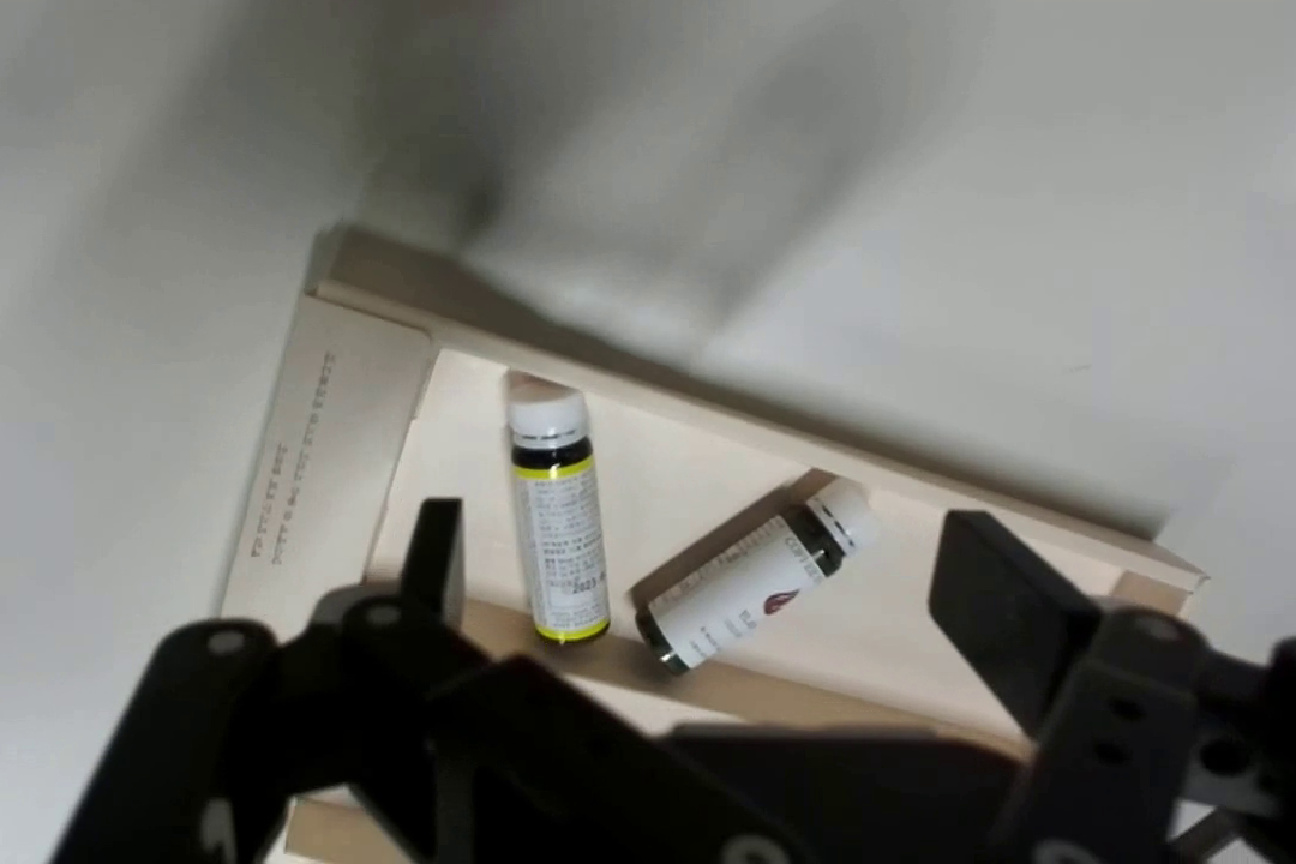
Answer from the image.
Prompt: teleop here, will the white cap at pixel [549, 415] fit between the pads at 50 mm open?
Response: yep

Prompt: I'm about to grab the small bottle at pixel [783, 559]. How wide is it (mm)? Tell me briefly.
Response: Looks like 24 mm.

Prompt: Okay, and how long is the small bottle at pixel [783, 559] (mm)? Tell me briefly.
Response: Approximately 81 mm.

